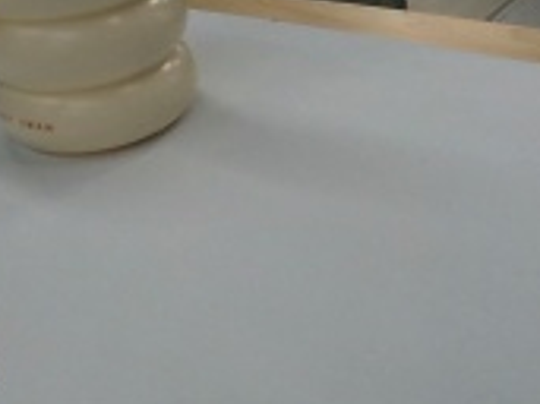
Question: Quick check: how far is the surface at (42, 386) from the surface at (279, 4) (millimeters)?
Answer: approximately 404 mm

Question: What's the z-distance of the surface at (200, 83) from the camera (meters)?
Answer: approximately 0.390 m

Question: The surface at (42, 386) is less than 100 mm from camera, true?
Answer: no

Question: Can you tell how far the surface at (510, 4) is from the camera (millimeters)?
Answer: approximately 2420 mm

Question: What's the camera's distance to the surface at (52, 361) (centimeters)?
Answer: approximately 21.8 cm

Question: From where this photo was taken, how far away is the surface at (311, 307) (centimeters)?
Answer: approximately 23.0 cm

